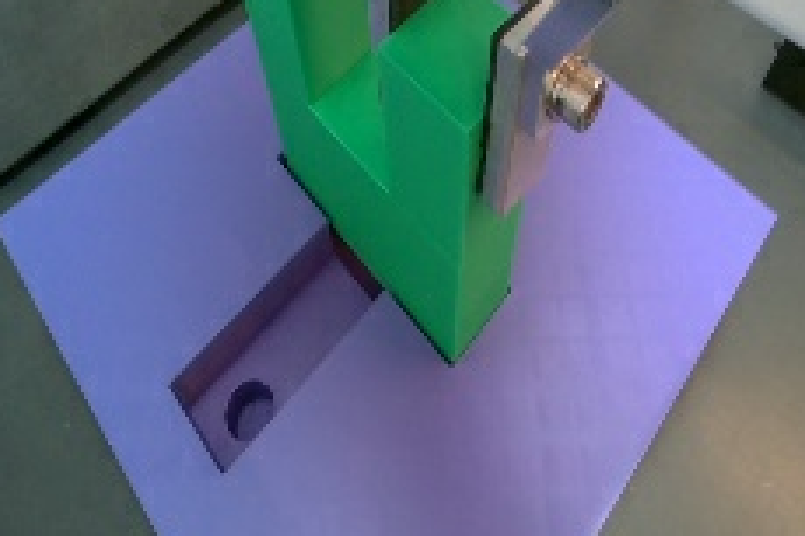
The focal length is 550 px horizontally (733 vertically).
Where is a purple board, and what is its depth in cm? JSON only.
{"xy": [404, 516], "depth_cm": 17.7}
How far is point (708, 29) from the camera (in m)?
0.348
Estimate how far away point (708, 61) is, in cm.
33.7
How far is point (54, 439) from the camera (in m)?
0.241
